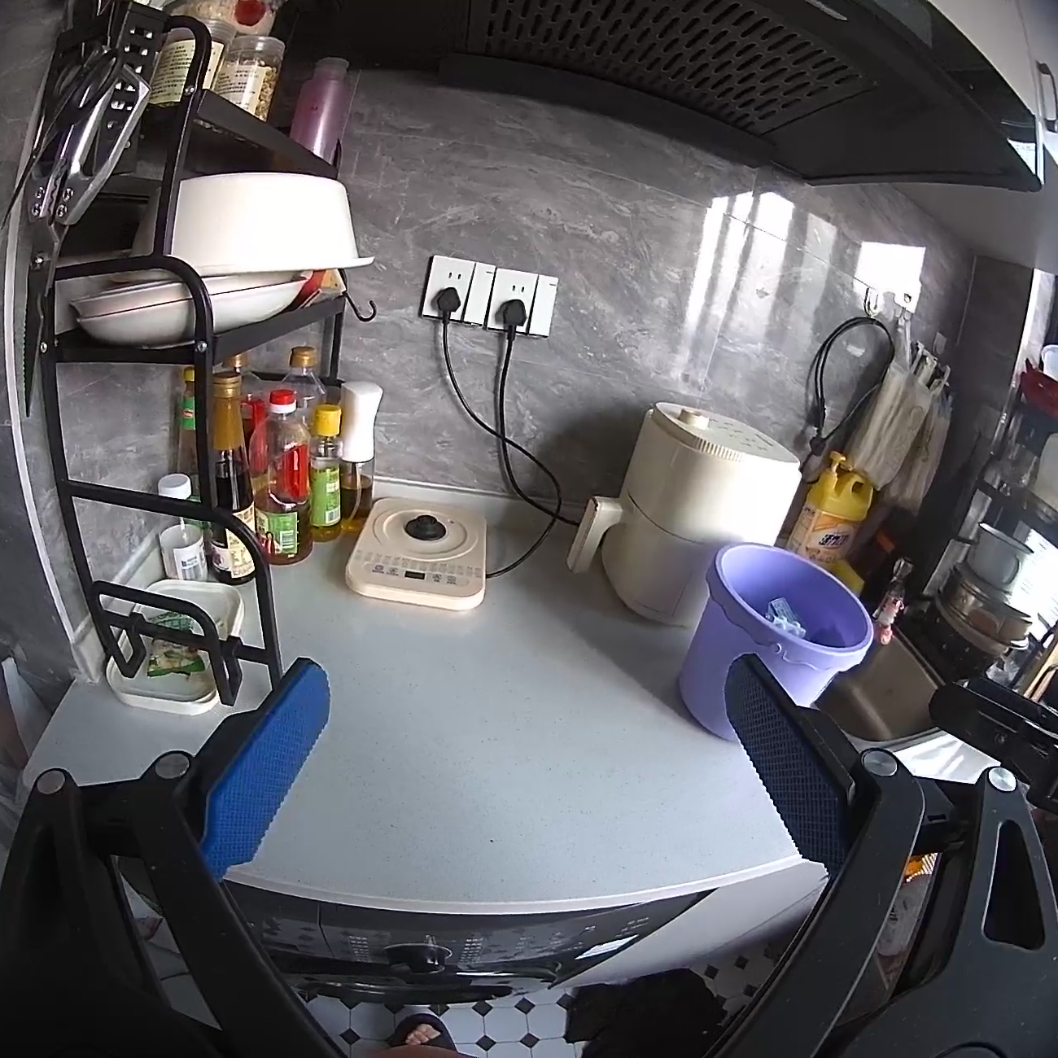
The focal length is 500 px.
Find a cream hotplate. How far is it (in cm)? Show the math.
Position in the image: (420, 554)
Endpoints: (356, 543), (485, 563)
Span in pixels = √((485 − 356)² + (563 − 543)²) = 131 px
Real span ≈ 17.1 cm
Distance from the camera = focal length × real span ÷ span in pixels = 500 × 17.1 ÷ 131 = 65.3 cm
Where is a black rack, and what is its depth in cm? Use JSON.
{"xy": [132, 498], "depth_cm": 29.7}
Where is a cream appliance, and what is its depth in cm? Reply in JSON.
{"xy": [697, 522], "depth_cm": 57.4}
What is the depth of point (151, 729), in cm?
33.5
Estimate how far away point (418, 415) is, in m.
0.713
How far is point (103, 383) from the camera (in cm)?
33.4
